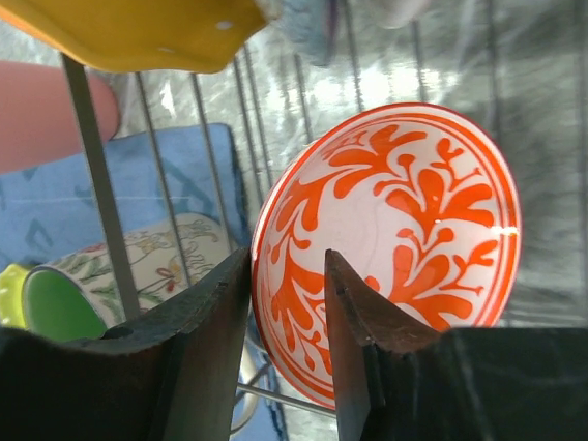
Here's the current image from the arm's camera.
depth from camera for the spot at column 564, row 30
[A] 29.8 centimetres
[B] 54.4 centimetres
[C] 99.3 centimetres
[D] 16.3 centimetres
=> D
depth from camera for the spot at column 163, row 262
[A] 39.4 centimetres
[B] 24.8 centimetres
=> B
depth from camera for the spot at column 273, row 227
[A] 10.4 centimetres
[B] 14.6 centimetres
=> B
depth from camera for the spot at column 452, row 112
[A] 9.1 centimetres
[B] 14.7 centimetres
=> B
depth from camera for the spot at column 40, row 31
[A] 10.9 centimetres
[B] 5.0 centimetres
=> A
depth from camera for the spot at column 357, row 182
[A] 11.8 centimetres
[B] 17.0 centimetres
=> B
